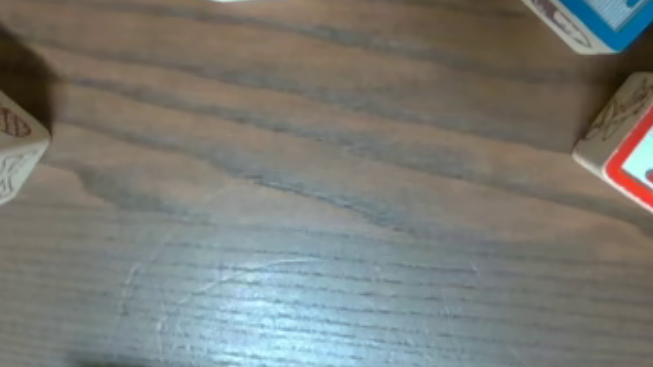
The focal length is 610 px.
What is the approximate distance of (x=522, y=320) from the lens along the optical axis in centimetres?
19.3

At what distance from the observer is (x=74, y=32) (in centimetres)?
19.3

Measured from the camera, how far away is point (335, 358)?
20.3 cm

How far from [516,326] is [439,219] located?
0.044 metres

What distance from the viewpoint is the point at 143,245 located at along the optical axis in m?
0.204

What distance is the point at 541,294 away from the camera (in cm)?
19.1

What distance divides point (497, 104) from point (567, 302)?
67mm

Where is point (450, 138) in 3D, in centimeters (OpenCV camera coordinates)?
(3.8, -1.3, 18.5)

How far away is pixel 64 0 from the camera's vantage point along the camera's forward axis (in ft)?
0.629

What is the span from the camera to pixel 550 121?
0.593ft

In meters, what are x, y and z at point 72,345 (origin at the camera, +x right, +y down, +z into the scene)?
(-0.090, 0.058, 0.215)

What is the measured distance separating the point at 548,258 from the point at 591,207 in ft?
0.066

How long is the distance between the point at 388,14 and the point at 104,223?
0.372 ft

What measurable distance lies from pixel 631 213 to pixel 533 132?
0.129 ft

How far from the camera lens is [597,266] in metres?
0.187

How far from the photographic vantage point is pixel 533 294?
191 mm

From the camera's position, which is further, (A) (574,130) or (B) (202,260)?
(B) (202,260)

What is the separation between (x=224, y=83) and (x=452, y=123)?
0.070m

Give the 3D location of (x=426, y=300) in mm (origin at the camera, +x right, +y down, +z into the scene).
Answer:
(33, 38, 196)
